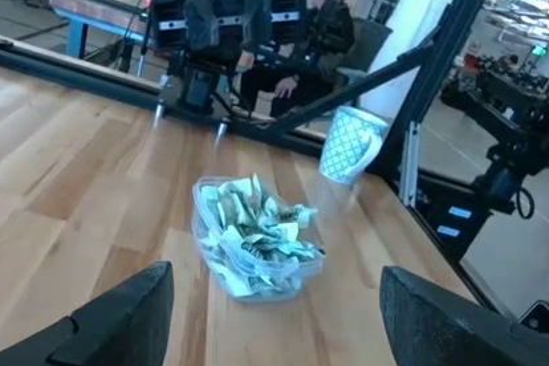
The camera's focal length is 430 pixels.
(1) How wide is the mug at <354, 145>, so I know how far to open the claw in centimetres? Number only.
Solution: 8
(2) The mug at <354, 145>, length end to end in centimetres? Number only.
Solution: 11
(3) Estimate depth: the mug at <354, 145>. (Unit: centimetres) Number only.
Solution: 64
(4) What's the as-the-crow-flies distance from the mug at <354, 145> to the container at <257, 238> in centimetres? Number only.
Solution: 35
